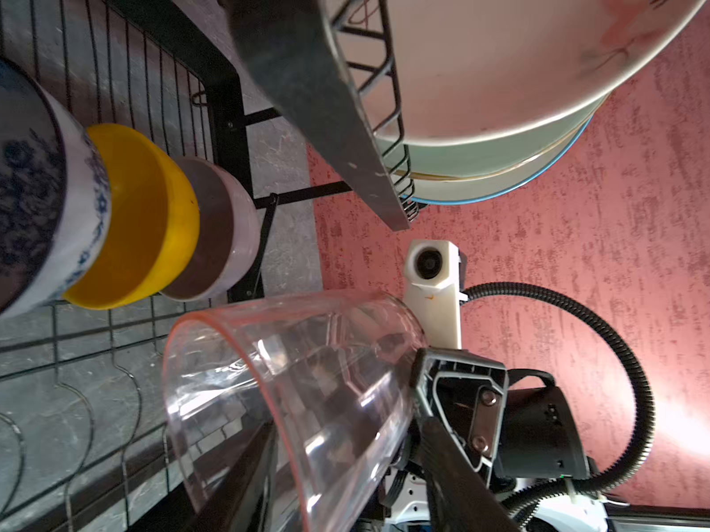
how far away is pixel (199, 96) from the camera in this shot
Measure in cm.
37.3 cm
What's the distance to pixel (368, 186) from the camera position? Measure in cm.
13.4 cm
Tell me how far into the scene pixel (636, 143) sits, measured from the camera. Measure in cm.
63.8 cm
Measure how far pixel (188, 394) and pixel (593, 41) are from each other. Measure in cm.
22.2 cm
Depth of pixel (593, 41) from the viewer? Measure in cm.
13.2 cm
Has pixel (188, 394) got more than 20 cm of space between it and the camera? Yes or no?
no
